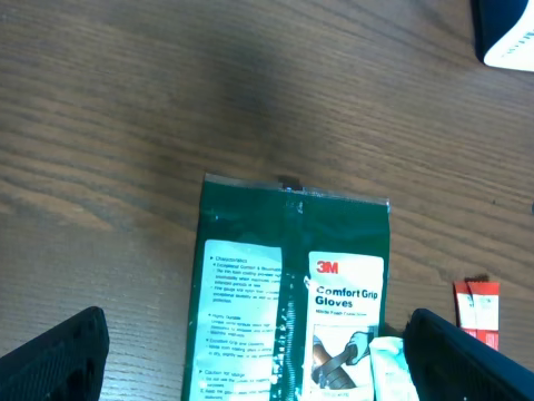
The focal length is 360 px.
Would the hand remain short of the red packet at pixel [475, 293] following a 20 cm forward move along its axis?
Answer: no
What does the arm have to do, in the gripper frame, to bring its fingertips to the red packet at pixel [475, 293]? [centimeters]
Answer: 17 right / 11 down / 14 forward
